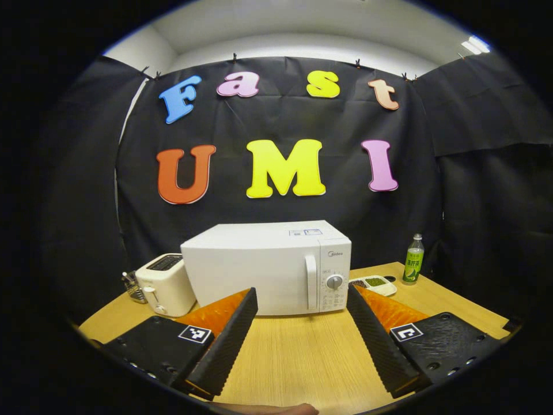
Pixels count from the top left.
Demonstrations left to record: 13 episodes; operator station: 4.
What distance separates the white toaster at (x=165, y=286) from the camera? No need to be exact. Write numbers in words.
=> thirty-five centimetres
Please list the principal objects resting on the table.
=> Microwave oven, toaster, bottle
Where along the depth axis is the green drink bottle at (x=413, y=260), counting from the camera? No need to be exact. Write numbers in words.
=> forty-three centimetres
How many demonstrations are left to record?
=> There are 13 episodes left to record.
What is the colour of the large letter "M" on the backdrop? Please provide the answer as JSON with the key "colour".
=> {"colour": "yellow"}
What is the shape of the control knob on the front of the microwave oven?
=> The control knob is round.
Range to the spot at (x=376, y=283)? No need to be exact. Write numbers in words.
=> fifty-one centimetres
